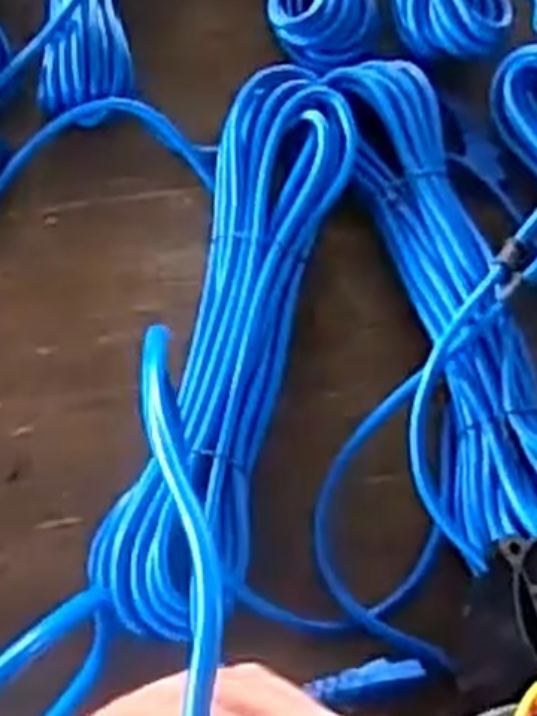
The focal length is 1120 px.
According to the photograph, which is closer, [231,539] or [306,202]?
[231,539]

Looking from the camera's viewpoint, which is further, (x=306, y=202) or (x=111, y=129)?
(x=111, y=129)

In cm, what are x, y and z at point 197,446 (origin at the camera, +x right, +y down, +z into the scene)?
(-3.9, 4.8, 60.4)

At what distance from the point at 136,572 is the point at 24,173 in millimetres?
296

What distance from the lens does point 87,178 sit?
731 millimetres

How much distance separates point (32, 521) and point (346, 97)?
1.069 feet

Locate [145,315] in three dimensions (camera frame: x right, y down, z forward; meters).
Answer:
(-0.077, -0.027, 0.695)

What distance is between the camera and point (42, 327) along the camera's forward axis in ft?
2.24

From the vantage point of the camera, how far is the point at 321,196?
0.68 m

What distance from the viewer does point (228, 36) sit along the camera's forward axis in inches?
31.91

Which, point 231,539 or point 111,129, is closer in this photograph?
point 231,539

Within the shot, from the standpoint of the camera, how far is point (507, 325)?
2.115 ft

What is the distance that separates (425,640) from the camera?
2.020ft

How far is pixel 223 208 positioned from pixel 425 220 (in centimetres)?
12.3

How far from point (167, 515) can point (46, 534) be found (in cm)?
9.3

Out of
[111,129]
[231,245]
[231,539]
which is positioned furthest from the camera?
[111,129]

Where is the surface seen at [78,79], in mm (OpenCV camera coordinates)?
(-123, -180, 715)

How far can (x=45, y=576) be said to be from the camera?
61.8cm

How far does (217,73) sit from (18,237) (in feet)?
0.68

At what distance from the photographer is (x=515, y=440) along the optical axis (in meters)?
0.63

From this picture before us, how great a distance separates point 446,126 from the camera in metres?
0.76

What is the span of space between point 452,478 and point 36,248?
11.61 inches

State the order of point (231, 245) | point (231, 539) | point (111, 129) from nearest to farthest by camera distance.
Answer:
point (231, 539) → point (231, 245) → point (111, 129)
